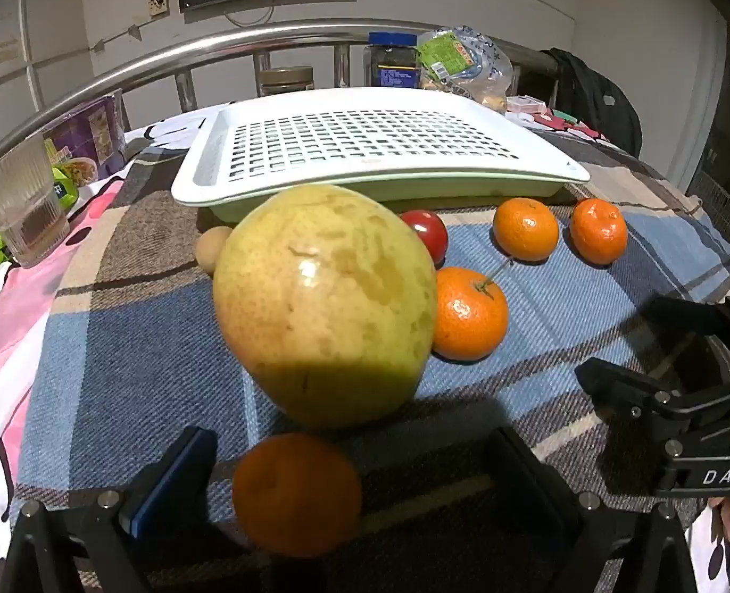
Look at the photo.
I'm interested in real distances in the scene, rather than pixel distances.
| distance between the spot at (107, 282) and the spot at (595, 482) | 0.266 m. |
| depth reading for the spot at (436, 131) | 0.304 m. |
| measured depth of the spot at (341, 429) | 0.109 m. |
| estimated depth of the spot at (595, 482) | 0.091 m. |
